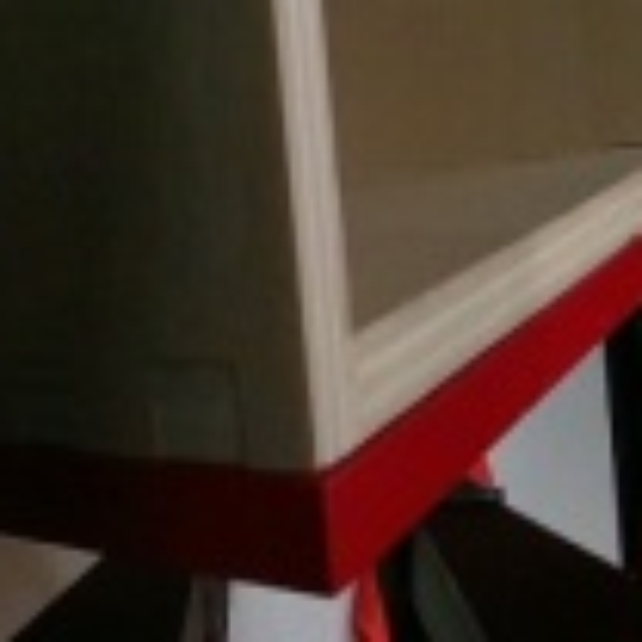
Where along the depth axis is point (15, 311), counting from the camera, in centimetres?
9.0cm.
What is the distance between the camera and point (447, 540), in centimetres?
11.0cm.
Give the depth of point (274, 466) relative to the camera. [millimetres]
77mm.
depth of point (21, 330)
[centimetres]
9.0cm.
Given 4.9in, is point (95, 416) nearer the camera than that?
Yes.
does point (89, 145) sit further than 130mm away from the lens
No.
